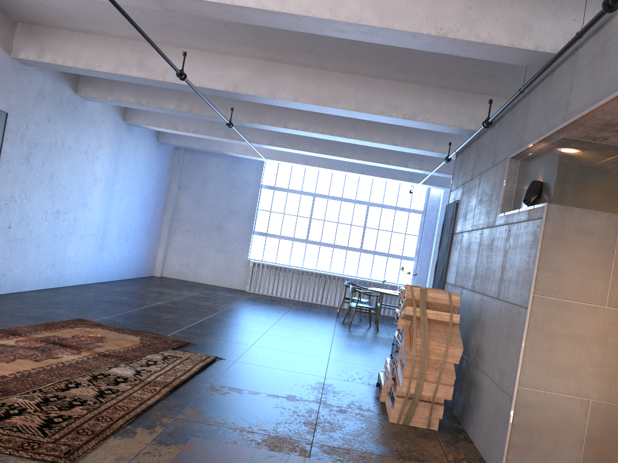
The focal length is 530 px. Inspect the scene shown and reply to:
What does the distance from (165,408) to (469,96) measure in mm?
5541

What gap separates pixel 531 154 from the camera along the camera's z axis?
4.94 meters

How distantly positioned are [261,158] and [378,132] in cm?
478

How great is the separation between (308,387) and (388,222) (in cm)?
945

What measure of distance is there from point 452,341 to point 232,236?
10.6 metres

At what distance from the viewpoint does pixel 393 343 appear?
5946mm

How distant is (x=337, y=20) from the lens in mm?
4576

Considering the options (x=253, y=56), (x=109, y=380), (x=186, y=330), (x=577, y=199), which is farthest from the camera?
(x=186, y=330)

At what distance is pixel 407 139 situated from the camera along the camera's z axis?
9185 millimetres

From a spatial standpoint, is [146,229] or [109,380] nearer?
[109,380]

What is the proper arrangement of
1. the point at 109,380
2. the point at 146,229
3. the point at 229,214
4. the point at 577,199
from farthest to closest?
the point at 229,214 → the point at 146,229 → the point at 109,380 → the point at 577,199

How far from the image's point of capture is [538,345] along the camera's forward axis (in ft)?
13.2

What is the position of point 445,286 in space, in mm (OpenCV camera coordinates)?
(1594, 600, 7472)

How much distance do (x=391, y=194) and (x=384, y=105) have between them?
7542mm

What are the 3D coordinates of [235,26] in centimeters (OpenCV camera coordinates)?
(-116, -259, 640)

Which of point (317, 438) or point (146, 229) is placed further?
point (146, 229)

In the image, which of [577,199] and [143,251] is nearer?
[577,199]

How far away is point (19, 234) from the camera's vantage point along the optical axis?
27.7 ft

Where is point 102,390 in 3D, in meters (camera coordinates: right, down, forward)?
(-1.95, 1.26, 4.54)

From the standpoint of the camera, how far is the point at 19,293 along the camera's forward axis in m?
8.53

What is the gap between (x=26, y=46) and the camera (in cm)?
757

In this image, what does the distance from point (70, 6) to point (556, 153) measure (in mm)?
5987

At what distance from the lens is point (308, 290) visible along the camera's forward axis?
1456 cm
